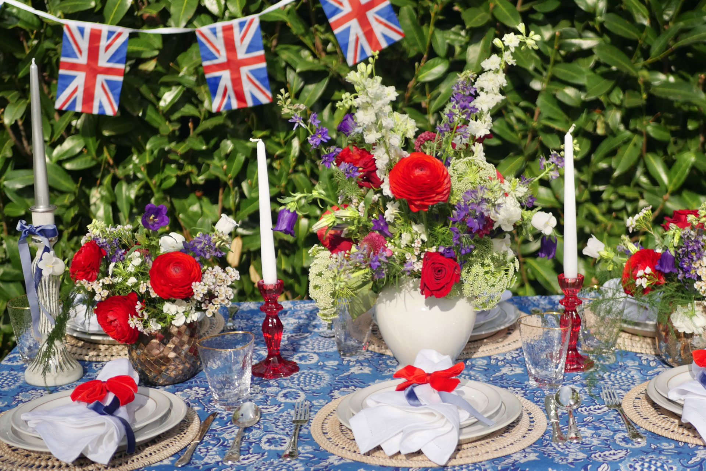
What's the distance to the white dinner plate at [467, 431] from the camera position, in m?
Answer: 1.374 m.
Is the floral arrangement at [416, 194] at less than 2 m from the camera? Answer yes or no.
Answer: Yes.
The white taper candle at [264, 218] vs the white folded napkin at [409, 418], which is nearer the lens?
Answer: The white folded napkin.
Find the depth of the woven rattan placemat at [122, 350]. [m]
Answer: 1.784 m.
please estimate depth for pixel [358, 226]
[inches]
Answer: 64.8 in.
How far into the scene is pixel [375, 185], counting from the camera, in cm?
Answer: 161.5 cm.
